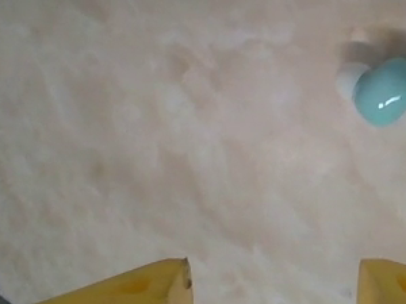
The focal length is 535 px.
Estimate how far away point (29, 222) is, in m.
0.41
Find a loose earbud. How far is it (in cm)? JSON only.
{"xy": [387, 92], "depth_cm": 14.6}
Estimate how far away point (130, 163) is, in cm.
27.3
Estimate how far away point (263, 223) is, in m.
0.22
